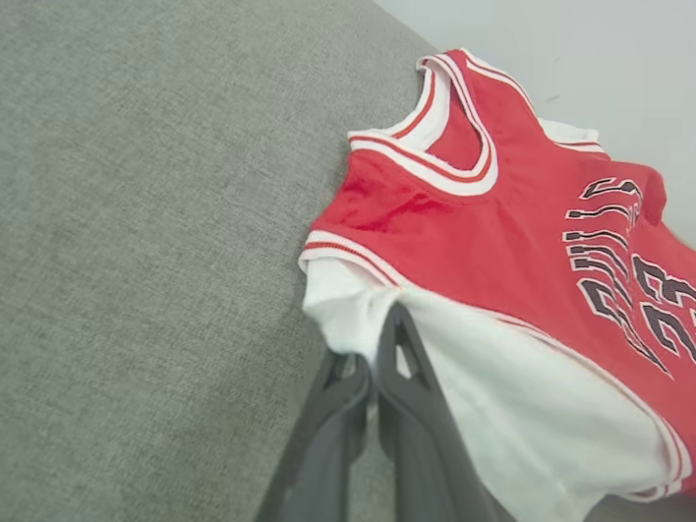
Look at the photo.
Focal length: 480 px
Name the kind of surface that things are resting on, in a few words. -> A grey, fabric-like surface.
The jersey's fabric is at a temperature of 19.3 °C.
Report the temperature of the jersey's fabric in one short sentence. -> The jersey's fabric is at 19.3 °C.
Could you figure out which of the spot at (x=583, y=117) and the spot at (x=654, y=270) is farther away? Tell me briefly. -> The spot at (x=583, y=117) lies farther out.
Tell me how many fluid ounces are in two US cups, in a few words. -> 16 fluid ounces.
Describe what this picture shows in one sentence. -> A dark gripper is pinching the edge of a red and white sleeveless sports jersey that lies on a grey surface.
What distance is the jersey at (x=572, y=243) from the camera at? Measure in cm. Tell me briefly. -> Estimated at 27.9 cm.
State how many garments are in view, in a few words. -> One garment.
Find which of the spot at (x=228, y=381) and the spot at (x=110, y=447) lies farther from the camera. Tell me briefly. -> It's the spot at (x=228, y=381).
